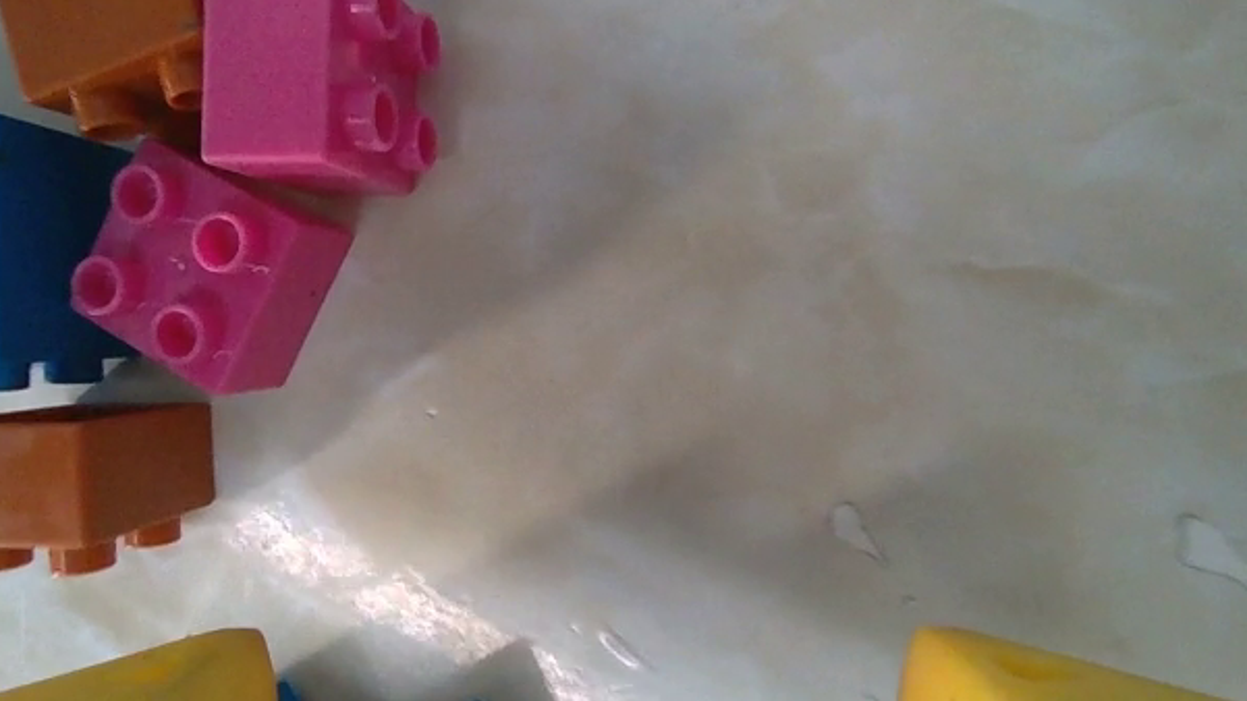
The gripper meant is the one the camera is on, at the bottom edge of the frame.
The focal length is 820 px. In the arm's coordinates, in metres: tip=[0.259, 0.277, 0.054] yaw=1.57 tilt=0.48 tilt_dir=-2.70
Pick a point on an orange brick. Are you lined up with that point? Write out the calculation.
Orange brick: pixel (100, 15)
Spot straight below the gripper: (644, 565)
Gap right in the picture ≈ -0.075 m
Gap up in the picture ≈ 0.085 m
Picture right, in the arm's axes = (cos(yaw), sin(yaw)) = (cos(1.57), sin(1.57)) = (0.001, 1.000)
Picture up, in the arm's axes = (-sin(yaw), cos(yaw)) = (-1.000, 0.001)
Move = gap right × picture right + gap up × picture up = -0.075 × (0.001, 1.000) + 0.085 × (-1.000, 0.001) = (-0.085, -0.075) m
Target = tip + move = (0.259, 0.277) + (-0.085, -0.075) = (0.174, 0.202) m
Length of the move = √((-0.085)² + (-0.075)²) = 0.113 m
Lined up (within 0.02 m)? 0.113 ≥ 0.02, so no
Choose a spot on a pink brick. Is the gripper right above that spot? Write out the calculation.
Pink brick: pixel (318, 52)
Spot straight below the gripper: (644, 565)
Gap right in the picture ≈ -0.040 m
Gap up in the picture ≈ 0.077 m
Picture right, in the arm's axes = (cos(yaw), sin(yaw)) = (cos(1.57), sin(1.57)) = (0.001, 1.000)
Picture up, in the arm's axes = (-sin(yaw), cos(yaw)) = (-1.000, 0.001)
Move = gap right × picture right + gap up × picture up = -0.040 × (0.001, 1.000) + 0.077 × (-1.000, 0.001) = (-0.077, -0.040) m
Target = tip + move = (0.259, 0.277) + (-0.077, -0.040) = (0.182, 0.237) m
Length of the move = √((-0.077)² + (-0.040)²) = 0.087 m
Lined up (within 0.02 m)? 0.087 ≥ 0.02, so no
